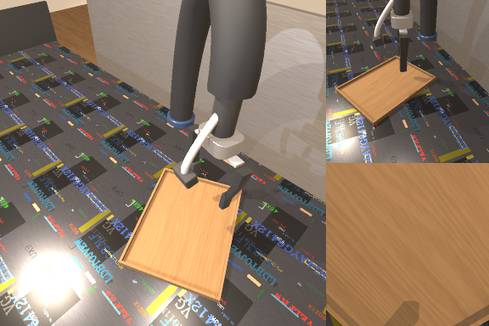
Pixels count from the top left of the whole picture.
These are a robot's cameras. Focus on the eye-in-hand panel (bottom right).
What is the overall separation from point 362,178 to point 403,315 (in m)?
0.12

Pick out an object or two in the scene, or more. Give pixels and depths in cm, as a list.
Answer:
- tray (403, 237): 15.3 cm

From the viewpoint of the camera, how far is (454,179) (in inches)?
5.54

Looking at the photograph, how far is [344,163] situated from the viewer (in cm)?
13.5

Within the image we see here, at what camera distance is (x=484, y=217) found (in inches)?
5.90

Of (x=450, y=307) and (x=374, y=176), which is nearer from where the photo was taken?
(x=374, y=176)

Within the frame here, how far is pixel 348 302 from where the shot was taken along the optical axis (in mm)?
170

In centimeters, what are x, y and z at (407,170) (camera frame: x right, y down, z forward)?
(0.0, -5.2, 13.8)

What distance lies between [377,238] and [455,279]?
0.240ft

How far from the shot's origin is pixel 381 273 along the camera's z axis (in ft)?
0.53

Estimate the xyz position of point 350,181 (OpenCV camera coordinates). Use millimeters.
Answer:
(-41, -46, 139)

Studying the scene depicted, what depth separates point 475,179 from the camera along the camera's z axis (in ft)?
0.46

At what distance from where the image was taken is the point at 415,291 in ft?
0.55

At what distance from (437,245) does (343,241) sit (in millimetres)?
75

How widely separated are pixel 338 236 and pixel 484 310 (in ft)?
0.45

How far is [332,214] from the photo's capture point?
14.6 cm
